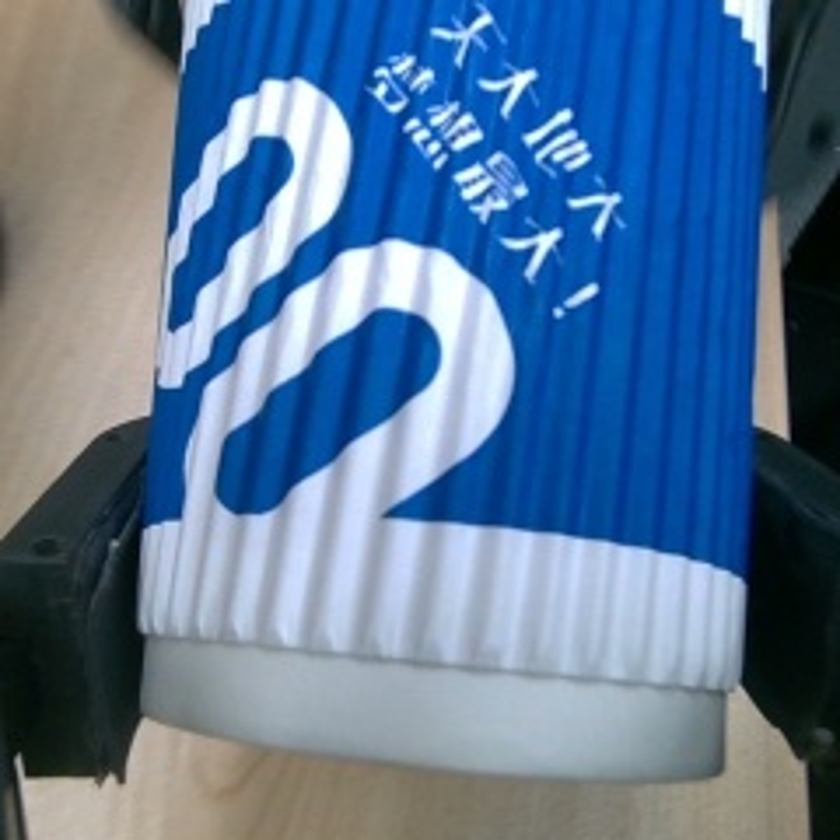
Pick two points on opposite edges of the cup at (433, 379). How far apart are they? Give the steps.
Physical size: about 5.4 cm
Opposite edges: (157, 368), (748, 393)
Size in pixels = sqrt((748 - 157)^2 + (393 - 368)^2) = 592 px
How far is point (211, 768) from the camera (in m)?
0.151
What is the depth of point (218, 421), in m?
0.065
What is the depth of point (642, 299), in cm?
6.2
